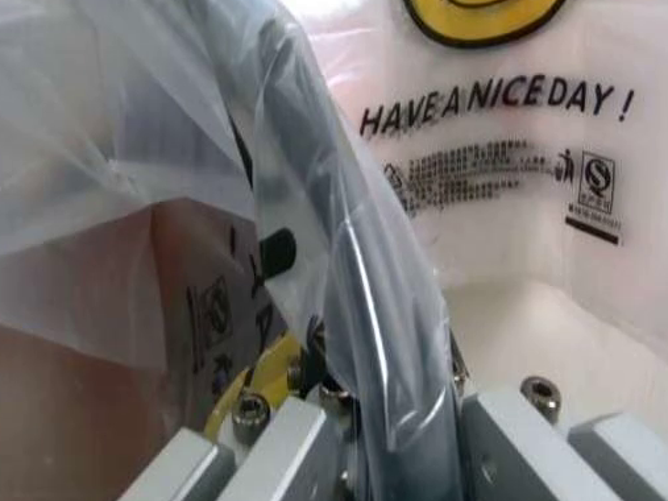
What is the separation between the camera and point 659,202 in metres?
0.250

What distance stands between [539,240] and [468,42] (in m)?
0.124

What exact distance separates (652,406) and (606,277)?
0.128 meters

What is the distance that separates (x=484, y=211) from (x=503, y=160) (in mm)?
33

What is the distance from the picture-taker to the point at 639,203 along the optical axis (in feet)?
0.854

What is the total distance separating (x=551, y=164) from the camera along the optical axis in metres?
0.310

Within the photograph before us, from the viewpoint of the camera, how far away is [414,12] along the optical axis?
11.44 inches

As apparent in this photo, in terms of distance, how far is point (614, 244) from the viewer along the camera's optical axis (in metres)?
0.280

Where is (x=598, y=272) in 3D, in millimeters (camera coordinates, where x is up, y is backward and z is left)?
(-11, -294, -178)

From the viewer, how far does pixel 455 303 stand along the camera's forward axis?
378mm

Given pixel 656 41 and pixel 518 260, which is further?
pixel 518 260

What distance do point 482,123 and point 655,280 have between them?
0.132 m

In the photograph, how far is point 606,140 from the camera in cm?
26.8

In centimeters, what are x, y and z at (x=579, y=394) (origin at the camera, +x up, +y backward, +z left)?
(-9.4, -37.5, -21.2)

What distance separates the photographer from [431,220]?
1.125ft

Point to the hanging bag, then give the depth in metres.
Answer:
[515, 94], 0.310 metres

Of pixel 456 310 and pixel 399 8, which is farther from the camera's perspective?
pixel 456 310
